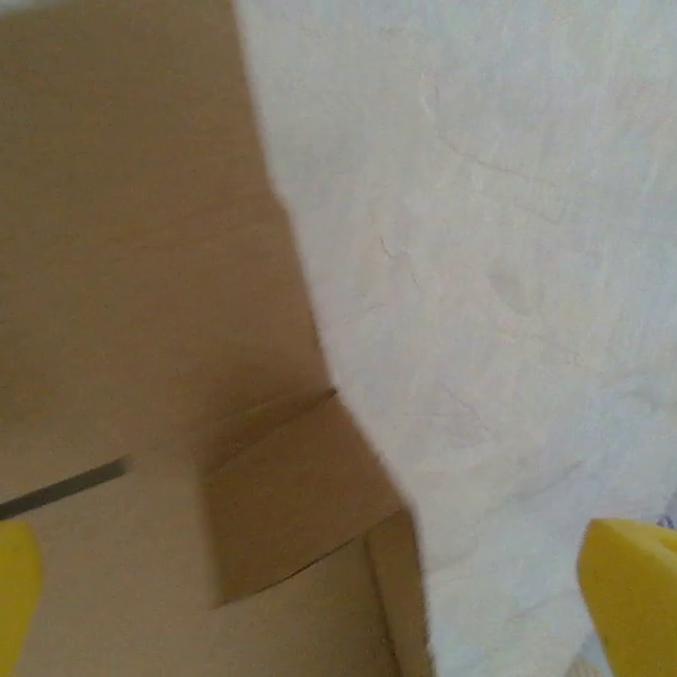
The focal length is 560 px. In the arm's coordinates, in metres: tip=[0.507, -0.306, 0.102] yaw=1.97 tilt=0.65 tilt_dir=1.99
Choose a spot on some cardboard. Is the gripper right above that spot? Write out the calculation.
Cardboard: at (83, 299)
Spot straight below the gripper: (139, 382)
Gap right in the picture ≈ -0.010 m
Gap up in the picture ≈ 0.026 m
Picture right, in the arm's axes = (cos(yaw), sin(yaw)) = (cos(1.97), sin(1.97)) = (-0.389, 0.921)
Picture up, in the arm's axes = (-sin(yaw), cos(yaw)) = (-0.921, -0.389)
Move = gap right × picture right + gap up × picture up = -0.010 × (-0.389, 0.921) + 0.026 × (-0.921, -0.389) = (-0.020, -0.019) m
Goal = tip + move = (0.507, -0.306) + (-0.020, -0.019) = (0.487, -0.325) m
Length of the move = √((-0.020)² + (-0.019)²) = 0.028 m
Lined up (within 0.02 m)? 0.028 ≥ 0.02, so no
